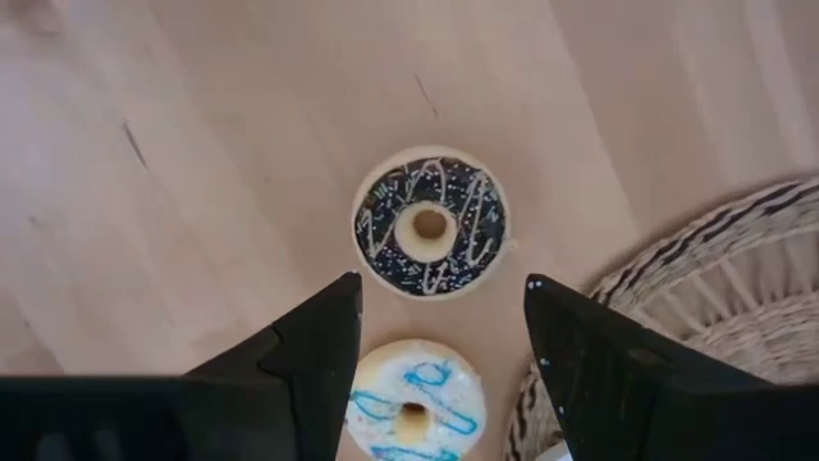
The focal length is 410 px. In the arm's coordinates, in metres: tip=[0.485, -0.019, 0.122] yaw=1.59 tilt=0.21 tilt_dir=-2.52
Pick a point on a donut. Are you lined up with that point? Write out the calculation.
Donut: pixel (431, 227)
Spot straight below the gripper: (455, 227)
Offset right in the image: about -0.012 m
Offset up in the image: about -0.002 m
Image right, in the arm's axes = (cos(yaw), sin(yaw)) = (cos(1.59), sin(1.59)) = (-0.019, 1.000)
Image up, in the arm's axes = (-sin(yaw), cos(yaw)) = (-1.000, -0.019)
Move = offset right * image right + offset up * image up = -0.012 * (-0.019, 1.000) + (-0.002) * (-1.000, -0.019) = (0.002, -0.012) m
Target = tip + move = (0.485, -0.019) + (0.002, -0.012) = (0.487, -0.031) m
Length of the move = sqrt(0.002^2 + (-0.012)^2) = 0.012 m
Lined up (within 0.02 m)? 0.012 < 0.02, so yes
